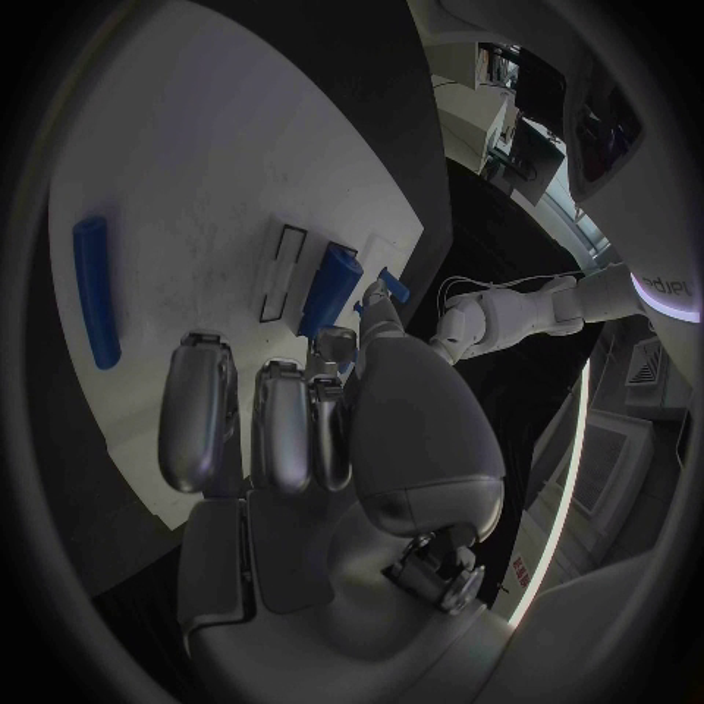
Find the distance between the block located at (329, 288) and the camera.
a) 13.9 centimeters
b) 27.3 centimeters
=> a
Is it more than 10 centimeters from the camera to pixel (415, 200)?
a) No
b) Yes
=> b
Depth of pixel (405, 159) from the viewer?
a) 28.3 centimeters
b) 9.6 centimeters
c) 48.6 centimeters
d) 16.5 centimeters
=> d
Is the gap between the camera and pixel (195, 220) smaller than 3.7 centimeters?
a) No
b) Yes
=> a
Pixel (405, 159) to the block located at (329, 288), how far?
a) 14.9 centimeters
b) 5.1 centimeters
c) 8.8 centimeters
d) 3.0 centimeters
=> a
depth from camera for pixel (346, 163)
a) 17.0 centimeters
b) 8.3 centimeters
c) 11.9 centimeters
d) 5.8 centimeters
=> c
